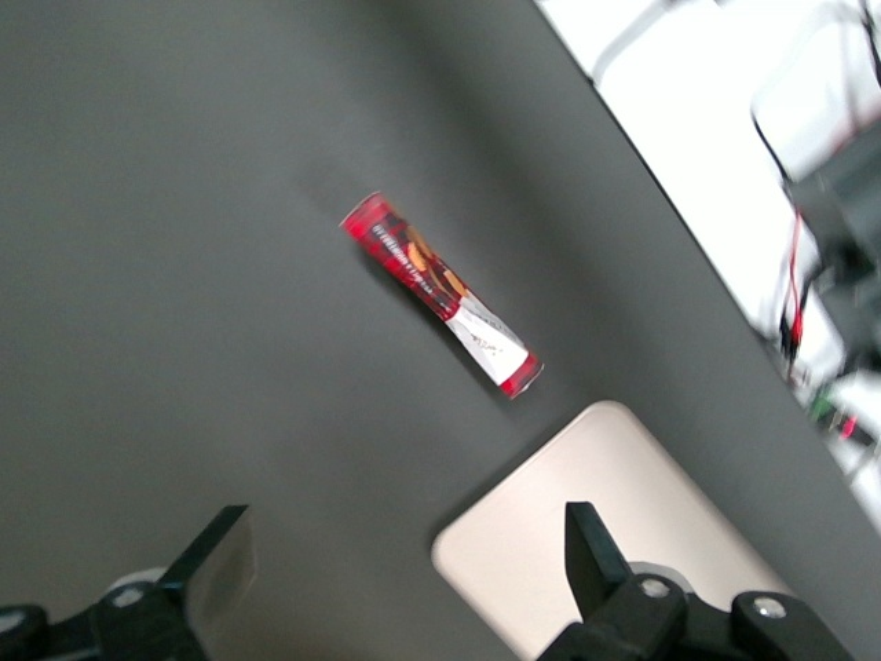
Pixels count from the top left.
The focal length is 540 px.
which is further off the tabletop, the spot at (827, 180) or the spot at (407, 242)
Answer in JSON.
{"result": "spot at (407, 242)"}
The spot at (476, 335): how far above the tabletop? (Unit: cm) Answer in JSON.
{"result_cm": 10.7}
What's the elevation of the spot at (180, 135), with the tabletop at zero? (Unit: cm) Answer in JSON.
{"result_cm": 0.0}
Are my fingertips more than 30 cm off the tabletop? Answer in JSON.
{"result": true}
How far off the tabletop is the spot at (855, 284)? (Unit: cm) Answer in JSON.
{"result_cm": 4.7}
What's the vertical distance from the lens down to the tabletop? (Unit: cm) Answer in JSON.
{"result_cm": 55.9}
